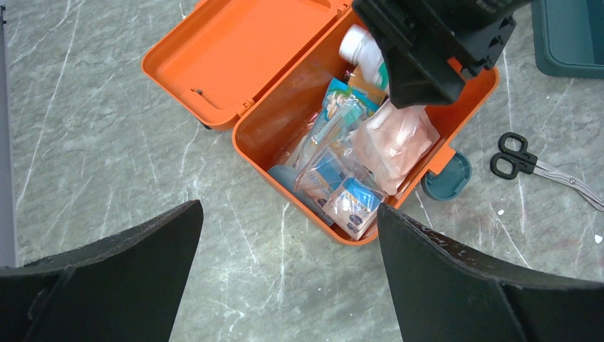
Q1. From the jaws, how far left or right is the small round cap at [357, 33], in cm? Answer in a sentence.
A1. Relative to the jaws, the side-to-side position of the small round cap at [357, 33] is 5.8 centimeters to the right.

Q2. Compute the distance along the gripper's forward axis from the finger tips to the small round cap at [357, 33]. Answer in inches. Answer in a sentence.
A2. Looking down the gripper's axis, the fingertips are behind the small round cap at [357, 33] by 8.1 inches.

